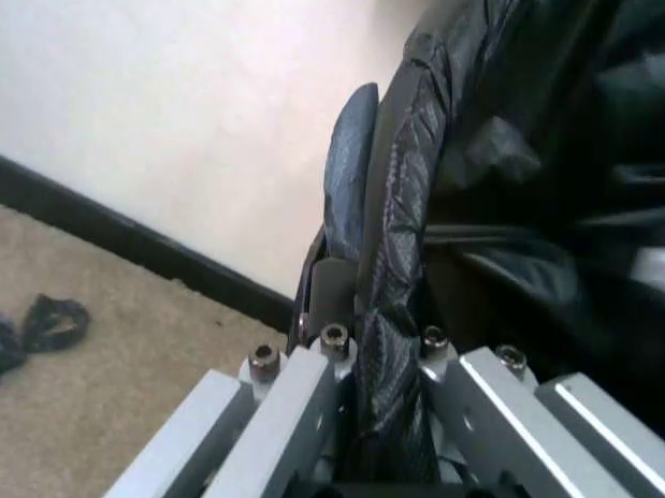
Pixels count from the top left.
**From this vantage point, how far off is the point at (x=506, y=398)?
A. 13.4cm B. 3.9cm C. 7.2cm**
C. 7.2cm

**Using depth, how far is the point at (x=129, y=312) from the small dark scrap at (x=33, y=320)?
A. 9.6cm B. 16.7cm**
A. 9.6cm

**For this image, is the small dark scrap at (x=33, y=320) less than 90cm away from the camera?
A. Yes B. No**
A. Yes

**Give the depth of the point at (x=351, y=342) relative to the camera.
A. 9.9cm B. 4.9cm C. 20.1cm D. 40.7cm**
A. 9.9cm

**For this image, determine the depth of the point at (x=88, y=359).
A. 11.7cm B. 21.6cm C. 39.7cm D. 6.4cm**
C. 39.7cm

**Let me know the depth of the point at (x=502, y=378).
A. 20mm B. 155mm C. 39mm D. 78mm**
D. 78mm

